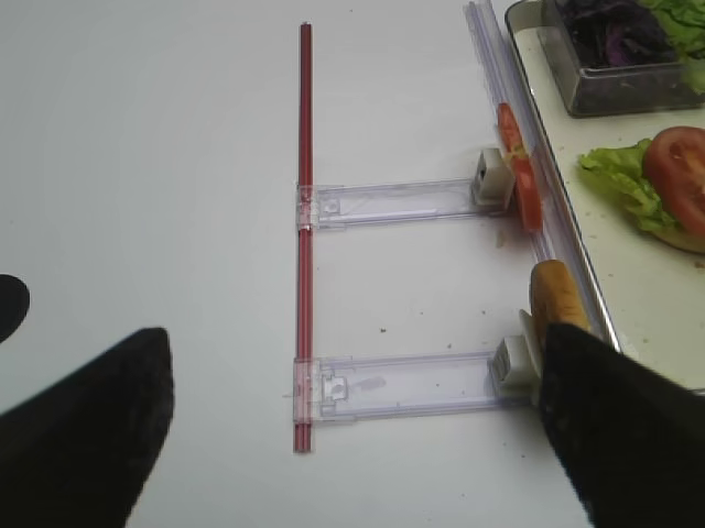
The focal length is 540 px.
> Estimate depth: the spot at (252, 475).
Around 0.29 meters
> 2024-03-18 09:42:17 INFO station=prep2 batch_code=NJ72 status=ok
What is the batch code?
NJ72
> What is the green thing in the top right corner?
Leafy greens, like lettuce
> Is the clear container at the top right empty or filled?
Filled
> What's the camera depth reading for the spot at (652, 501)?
Around 0.08 meters
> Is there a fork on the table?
No
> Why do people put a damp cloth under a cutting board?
It keeps the board from sliding around while they chop.
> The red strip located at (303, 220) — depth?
Around 0.36 meters
